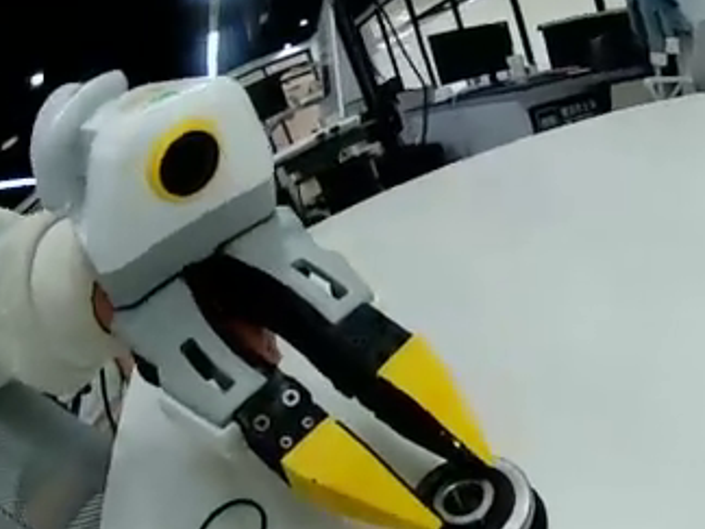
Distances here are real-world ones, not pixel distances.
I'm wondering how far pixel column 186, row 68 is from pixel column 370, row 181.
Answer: 324 cm
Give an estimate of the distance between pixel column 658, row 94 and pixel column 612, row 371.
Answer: 237 cm
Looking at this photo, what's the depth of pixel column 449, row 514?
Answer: 12 cm
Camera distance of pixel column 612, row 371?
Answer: 17 cm
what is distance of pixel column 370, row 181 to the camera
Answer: 362 cm
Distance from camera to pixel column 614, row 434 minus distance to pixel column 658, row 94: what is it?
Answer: -172 cm
